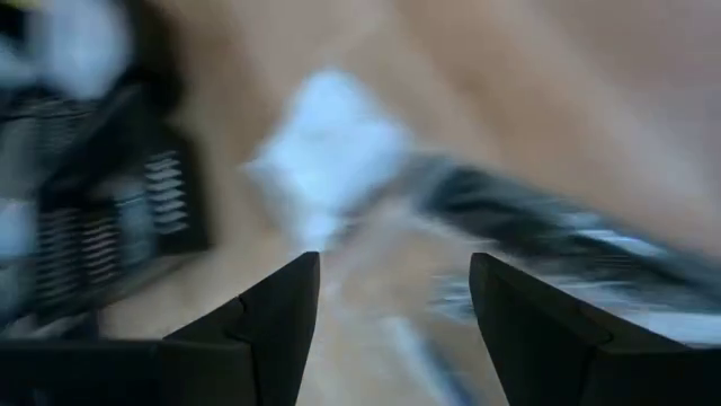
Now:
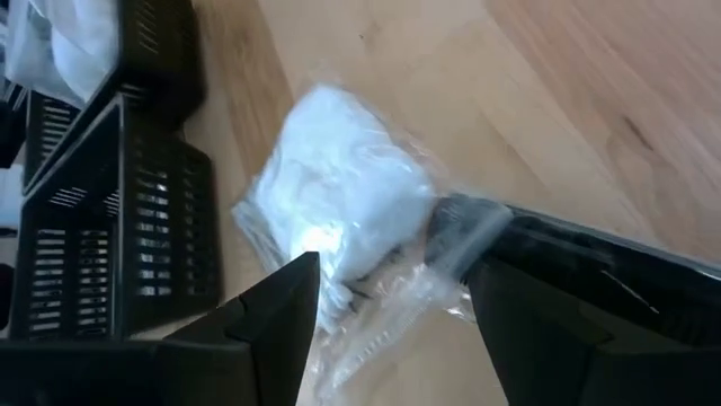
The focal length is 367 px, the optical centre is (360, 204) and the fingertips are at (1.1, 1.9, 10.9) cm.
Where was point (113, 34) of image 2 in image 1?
[123, 43]
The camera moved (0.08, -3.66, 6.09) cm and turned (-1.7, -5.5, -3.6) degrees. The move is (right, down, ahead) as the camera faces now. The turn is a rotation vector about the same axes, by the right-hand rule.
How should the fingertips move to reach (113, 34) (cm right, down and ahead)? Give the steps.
In image 1: (123, 43)
Lens distortion: small
Corrected for the turn = (123, 43) rotated by (1.7, 5.5, 3.6) degrees = (178, 26)
Disparity in x = 178 - 113 = 65 px
Pixels from centre = 178 - 360 = -182 px
Depth = (focal length * move right - pixels from centre * move ahead) / disparity = (367 * 0.08 - (-182) * 6.09) / 65 = (29.36 - (-1108.38)) / 65 = 1137.74 / 65 = 17.5 cm
Right of the camera ~ -11.9 cm
Down from the camera ~ -8.2 cm
From the fingertips = (right, down, depth) - fingertips = (-11.9, -8.2, 17.5) - (1.1, 1.9, 10.9) = (-13.0, -10.1, 6.6) cm
Between the fingers? no
